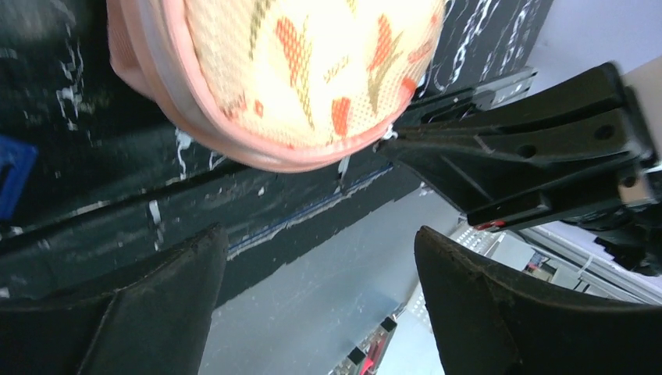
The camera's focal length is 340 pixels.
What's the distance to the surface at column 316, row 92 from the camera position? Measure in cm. Roughly 15.7 centimeters.
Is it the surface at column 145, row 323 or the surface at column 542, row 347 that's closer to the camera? The surface at column 542, row 347.
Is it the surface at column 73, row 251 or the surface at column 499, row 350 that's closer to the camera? The surface at column 499, row 350.
